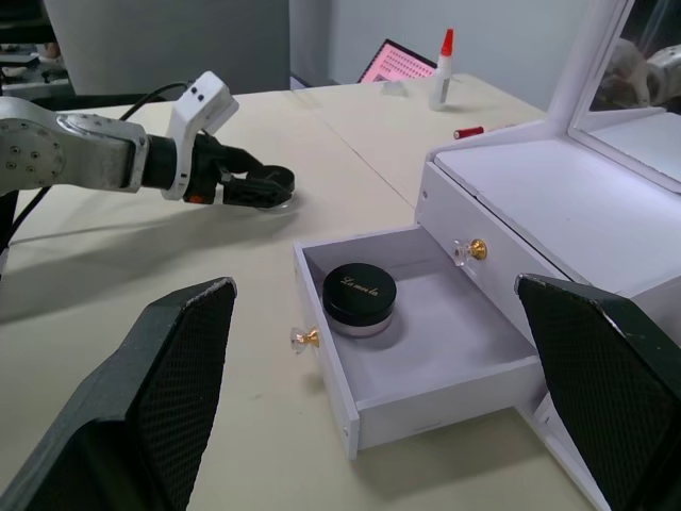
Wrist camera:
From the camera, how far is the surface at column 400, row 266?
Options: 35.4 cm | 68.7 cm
35.4 cm
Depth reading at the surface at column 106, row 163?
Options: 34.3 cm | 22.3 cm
34.3 cm
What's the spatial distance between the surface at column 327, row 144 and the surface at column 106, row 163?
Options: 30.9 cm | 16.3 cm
30.9 cm
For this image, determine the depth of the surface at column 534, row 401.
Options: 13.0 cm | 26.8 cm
26.8 cm
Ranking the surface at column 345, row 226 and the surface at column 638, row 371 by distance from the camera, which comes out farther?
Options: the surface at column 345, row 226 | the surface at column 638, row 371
the surface at column 345, row 226
